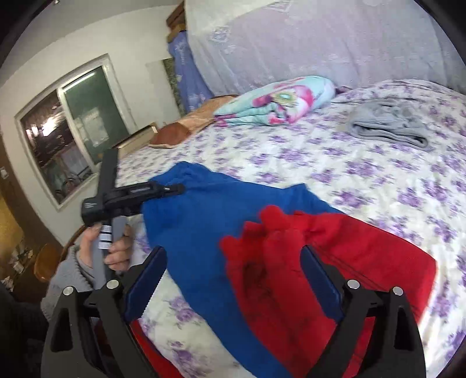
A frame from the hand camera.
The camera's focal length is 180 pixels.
I'm trying to figure out how much farther back the point at [123, 83] is than the blue pants located at [204, 226]. Any idea in cm? Leave out the unit. 100.3
I'm trying to figure out how much farther back the red garment located at [291, 256] is than the point at [148, 274]. Any idea in cm? Leave out the unit. 5.7
I'm trying to figure out how much farther back the point at [179, 58] is than the point at [145, 243]. Any idea in cm? Leave out the unit. 101.0
I'm trying to figure out how much farther back the point at [369, 128] is than the point at [300, 303]. Any idea in cm? Leave out the unit. 22.8
Depth estimate for the point at [225, 118], please. In cm, please. Leave out the unit. 75.4
